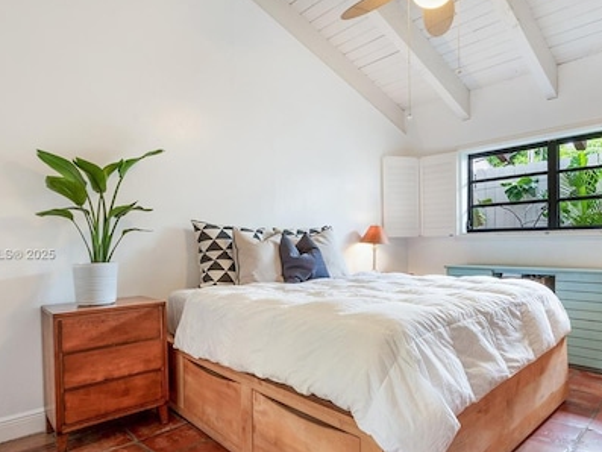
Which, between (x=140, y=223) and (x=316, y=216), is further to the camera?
(x=316, y=216)

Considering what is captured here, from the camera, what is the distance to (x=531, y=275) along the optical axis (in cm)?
337

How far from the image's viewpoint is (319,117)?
3981 mm

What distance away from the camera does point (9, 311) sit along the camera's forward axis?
94.9 inches

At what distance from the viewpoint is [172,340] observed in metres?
2.59

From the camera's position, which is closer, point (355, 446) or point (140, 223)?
point (355, 446)

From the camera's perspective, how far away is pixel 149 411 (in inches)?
103

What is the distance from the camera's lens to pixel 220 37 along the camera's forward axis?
11.0 feet

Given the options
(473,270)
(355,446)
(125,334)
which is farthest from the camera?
(473,270)

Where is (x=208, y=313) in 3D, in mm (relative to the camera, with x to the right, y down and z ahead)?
(-487, 478, 2226)

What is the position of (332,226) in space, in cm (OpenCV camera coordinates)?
(33, 2, 403)

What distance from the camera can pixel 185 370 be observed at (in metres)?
2.44

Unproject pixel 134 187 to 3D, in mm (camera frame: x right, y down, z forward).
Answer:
(-1083, -242, 2853)

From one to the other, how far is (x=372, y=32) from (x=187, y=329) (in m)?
3.07

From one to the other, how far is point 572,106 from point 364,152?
6.52ft

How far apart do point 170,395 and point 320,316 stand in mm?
1499

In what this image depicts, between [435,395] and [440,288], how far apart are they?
1.03 metres

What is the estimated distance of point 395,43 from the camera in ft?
11.7

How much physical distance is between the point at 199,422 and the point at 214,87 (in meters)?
2.38

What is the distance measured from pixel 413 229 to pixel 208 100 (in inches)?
101

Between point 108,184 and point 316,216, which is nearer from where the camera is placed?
point 108,184

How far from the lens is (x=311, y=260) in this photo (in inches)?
119

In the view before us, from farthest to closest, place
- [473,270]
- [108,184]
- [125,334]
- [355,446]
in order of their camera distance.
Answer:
[473,270], [108,184], [125,334], [355,446]
